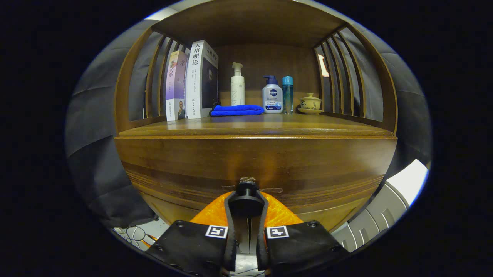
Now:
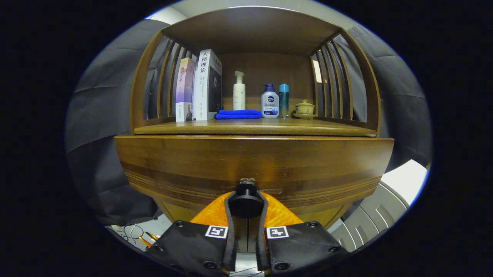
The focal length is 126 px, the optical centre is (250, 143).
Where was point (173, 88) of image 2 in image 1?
[163, 84]
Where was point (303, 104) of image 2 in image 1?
[309, 98]
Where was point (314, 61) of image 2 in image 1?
[319, 53]
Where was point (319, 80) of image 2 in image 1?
[325, 74]
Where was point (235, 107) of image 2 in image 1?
[233, 102]
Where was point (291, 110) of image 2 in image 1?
[296, 105]
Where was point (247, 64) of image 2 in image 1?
[246, 56]
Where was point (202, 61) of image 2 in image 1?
[194, 53]
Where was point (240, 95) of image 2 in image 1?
[239, 89]
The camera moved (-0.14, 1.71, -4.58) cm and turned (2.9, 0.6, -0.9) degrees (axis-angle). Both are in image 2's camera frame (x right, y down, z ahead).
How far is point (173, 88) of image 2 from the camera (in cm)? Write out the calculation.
In image 1: (163, 84)
Lens distortion: too large to triangulate
Depth: about 32.5 cm
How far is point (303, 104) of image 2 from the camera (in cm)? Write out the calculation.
In image 1: (309, 98)
Lens distortion: too large to triangulate
Depth: about 40.3 cm
